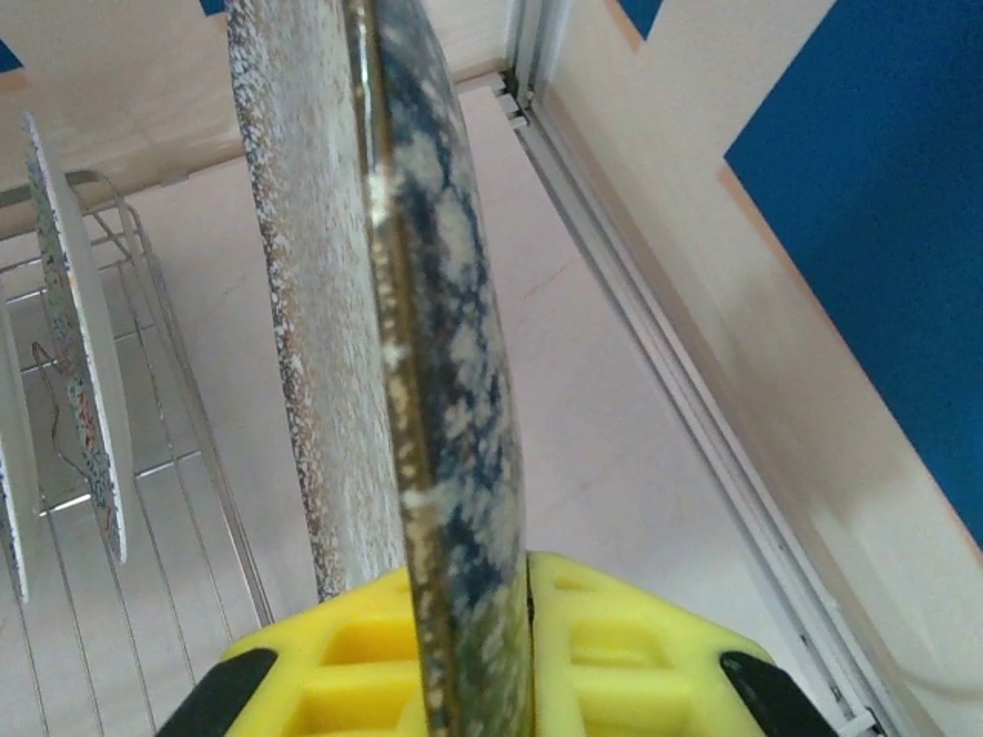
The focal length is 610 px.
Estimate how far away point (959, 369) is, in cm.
32.5
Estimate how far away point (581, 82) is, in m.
0.55
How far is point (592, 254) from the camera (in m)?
0.54
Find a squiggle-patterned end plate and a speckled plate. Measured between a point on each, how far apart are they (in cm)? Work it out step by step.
Squiggle-patterned end plate: at (77, 300), depth ≈ 24.7 cm
Speckled plate: at (393, 369), depth ≈ 5.0 cm
Difference in the image plane ≈ 16.4 cm
Depth difference = 24.7 − 5.0 = 19.7 cm
Total distance = √(difference in the image plane² + depth difference²) = √(16.4² + 19.7²) = 25.6 cm
